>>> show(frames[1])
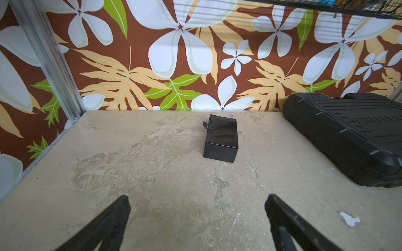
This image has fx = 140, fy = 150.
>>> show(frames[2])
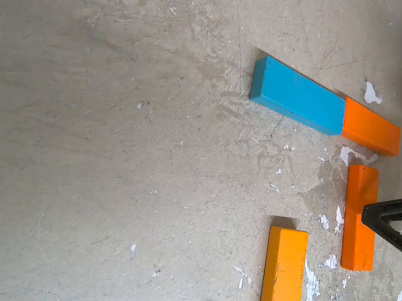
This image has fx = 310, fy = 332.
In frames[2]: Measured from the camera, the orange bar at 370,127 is two hundred sixty-six millimetres away.
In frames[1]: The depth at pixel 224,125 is three hundred thirty-seven millimetres.
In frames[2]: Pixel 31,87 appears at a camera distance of one hundred seventy-four millimetres.
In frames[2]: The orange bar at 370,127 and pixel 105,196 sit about two hundred twenty-eight millimetres from each other.
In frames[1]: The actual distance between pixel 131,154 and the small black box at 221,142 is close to one hundred ninety-five millimetres.
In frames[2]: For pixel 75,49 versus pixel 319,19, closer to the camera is pixel 75,49.
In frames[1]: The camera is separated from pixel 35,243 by one hundred eighty-four millimetres.
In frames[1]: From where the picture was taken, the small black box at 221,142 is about two hundred ninety-two millimetres away.
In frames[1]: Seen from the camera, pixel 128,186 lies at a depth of two hundred fifty-three millimetres.
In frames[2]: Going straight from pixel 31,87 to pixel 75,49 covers twenty-eight millimetres.
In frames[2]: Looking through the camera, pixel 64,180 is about one hundred seventy-seven millimetres away.
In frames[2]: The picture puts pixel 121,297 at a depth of one hundred eighty-three millimetres.
